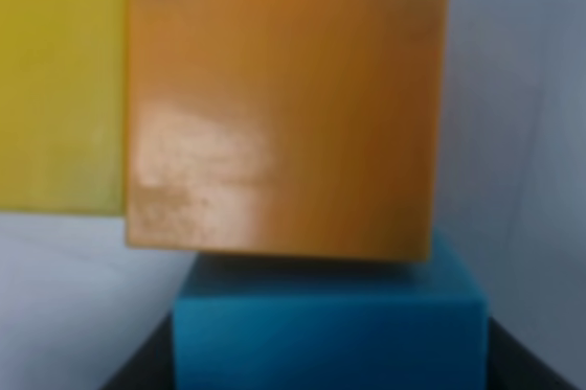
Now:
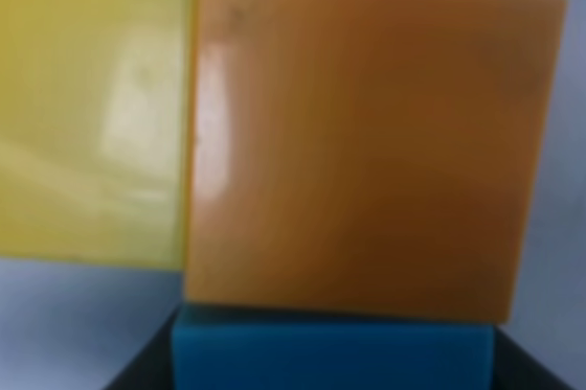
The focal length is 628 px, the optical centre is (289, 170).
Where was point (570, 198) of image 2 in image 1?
[464, 202]
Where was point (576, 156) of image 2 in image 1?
[466, 165]
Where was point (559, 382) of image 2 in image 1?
on the gripper
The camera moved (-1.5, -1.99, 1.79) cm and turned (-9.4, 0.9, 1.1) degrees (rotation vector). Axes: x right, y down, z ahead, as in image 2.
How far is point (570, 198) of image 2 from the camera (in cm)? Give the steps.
Same point in image 1: (464, 202)
Lens distortion: small
Corrected for the turn = (464, 202) rotated by (9.4, -0.9, -1.1) degrees = (454, 95)
Disparity in x = 454 - 570 = -116 px
Pixels from centre = 454 - 289 = 165 px
Depth = (focal length × move right - pixels from centre × move ahead) / disparity = (628 × (-1.5) - 165 × 1.79) / (-116) = (-942 - 295.35) / (-116) = -1237.35 / (-116) = 10.7 cm
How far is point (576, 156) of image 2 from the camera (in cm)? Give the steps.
Same point in image 1: (466, 165)
Lens distortion: small
Corrected for the turn = (466, 165) rotated by (9.4, -0.9, -1.1) degrees = (457, 58)
Disparity in x = 457 - 576 = -119 px
Pixels from centre = 457 - 289 = 168 px
Depth = (focal length × move right - pixels from centre × move ahead) / disparity = (628 × (-1.5) - 168 × 1.79) / (-119) = (-942 - 300.72) / (-119) = -1242.72 / (-119) = 10.4 cm
